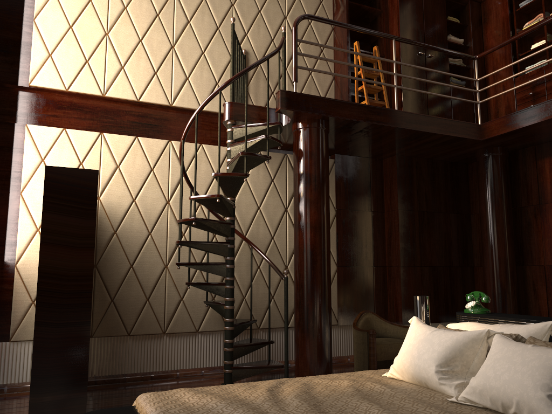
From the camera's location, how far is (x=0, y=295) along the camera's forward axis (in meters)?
3.78

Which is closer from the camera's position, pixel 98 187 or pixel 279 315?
pixel 98 187

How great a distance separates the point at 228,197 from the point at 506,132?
105 inches

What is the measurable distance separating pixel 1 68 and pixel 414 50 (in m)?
4.10

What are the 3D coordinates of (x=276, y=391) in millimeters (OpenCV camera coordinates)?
(1, 816, 2118)

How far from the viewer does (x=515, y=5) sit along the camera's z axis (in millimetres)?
5478

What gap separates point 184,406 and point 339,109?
112 inches

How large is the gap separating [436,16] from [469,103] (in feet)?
3.52

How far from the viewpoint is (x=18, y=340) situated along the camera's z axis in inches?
148

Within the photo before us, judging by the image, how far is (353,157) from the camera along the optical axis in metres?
5.32

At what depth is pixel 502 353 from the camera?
71.8 inches

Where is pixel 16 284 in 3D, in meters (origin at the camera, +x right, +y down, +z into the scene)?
(-2.06, 0.62, 3.81)

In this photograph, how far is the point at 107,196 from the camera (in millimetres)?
4181

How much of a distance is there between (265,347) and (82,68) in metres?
3.08

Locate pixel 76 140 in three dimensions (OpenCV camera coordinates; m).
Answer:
(-1.72, -0.58, 4.13)

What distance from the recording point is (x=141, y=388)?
12.5 ft

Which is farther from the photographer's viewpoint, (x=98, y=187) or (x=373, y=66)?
(x=373, y=66)

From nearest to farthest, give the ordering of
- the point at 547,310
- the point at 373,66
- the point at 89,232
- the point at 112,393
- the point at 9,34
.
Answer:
the point at 89,232, the point at 112,393, the point at 9,34, the point at 547,310, the point at 373,66

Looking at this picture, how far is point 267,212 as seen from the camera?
4796 mm

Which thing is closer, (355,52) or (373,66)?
(355,52)

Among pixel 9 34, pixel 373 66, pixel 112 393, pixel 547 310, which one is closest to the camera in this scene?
pixel 112 393

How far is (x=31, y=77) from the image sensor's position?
405cm

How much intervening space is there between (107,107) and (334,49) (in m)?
2.11
